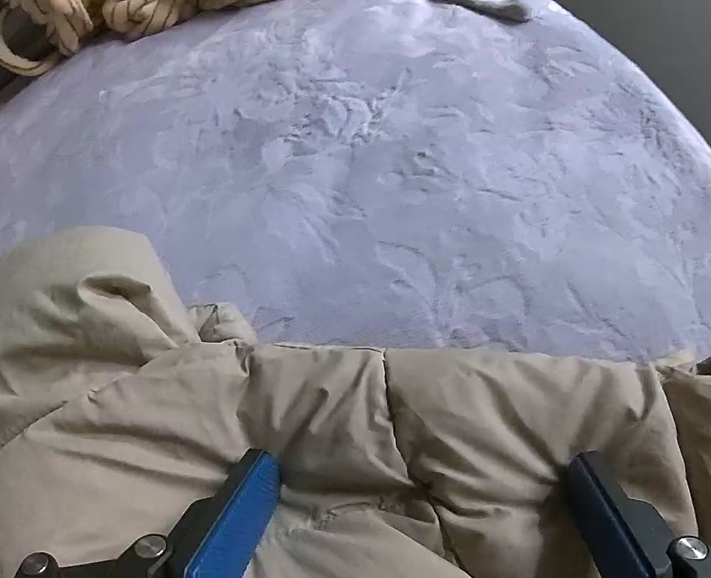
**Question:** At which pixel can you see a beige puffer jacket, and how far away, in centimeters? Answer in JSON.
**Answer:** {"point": [348, 423], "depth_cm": 12.4}

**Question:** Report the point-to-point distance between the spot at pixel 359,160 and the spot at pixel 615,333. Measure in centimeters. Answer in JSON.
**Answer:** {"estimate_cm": 17.8}

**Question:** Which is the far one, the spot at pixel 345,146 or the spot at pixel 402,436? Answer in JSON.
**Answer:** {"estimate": "spot at pixel 345,146"}

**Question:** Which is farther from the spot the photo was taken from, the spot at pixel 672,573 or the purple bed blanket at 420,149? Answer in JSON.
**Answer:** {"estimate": "purple bed blanket at 420,149"}

